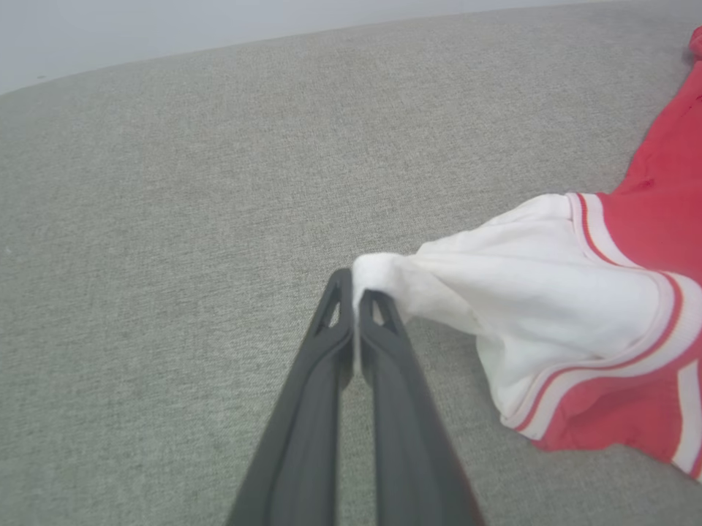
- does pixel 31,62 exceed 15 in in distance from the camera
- yes
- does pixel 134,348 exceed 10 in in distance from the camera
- no
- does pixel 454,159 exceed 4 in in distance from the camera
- yes
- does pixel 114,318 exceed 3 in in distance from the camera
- yes
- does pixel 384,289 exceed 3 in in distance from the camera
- yes
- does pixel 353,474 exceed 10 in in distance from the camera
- no
